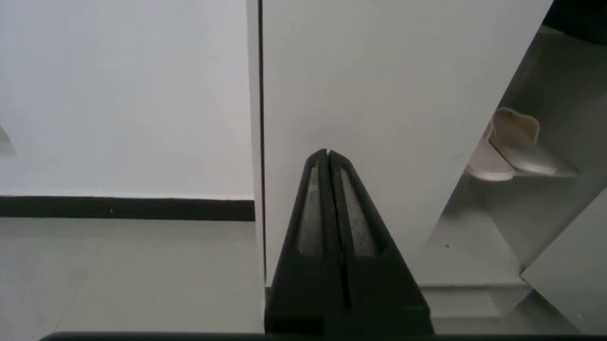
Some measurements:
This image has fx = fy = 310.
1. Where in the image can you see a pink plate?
The camera can't see the pink plate from here.
2. Give a pixel on the floor, and its distance along the optical axis in cm.
(124,265), 56.0 cm
3. Between point (254,33) and point (70,279), how far is it?
56.9 cm
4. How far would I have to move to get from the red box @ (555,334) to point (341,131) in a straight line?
There isn't a red box in this view.
